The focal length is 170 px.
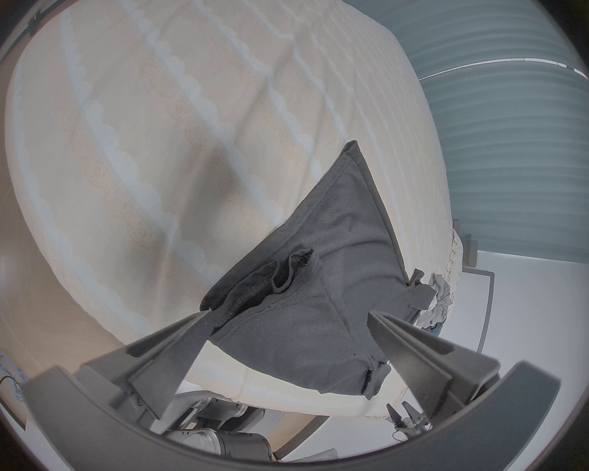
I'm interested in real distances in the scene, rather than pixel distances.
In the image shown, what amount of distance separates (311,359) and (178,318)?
17.6 centimetres

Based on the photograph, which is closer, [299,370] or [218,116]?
[218,116]

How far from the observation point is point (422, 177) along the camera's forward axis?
1.452 feet

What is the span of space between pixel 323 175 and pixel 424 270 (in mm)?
583

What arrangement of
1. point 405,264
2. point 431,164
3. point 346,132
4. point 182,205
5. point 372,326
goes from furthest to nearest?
point 431,164
point 405,264
point 346,132
point 182,205
point 372,326

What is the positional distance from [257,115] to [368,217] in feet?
0.643

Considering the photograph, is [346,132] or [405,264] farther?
[405,264]

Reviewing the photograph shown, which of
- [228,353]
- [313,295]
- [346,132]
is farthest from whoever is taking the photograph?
[346,132]

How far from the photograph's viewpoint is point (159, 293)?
0.102m

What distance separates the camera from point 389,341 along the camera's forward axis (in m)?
0.068

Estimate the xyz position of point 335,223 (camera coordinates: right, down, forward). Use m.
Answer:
(0.049, -0.014, 0.197)

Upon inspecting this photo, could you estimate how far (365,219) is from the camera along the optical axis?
0.763 ft

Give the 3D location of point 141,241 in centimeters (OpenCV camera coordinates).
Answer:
(-10.8, 0.5, 9.3)

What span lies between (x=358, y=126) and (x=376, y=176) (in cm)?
8.8

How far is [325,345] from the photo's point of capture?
0.687ft

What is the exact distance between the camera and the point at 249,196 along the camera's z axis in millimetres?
141

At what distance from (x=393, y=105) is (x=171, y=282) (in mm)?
538

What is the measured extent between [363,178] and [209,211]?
0.205 metres

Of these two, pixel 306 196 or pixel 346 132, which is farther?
pixel 346 132

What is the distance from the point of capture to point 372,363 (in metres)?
0.309

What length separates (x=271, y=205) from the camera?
15.4 cm

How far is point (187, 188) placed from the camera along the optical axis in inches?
4.31

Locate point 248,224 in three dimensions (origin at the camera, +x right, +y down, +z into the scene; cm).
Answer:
(-3.9, -1.0, 14.3)
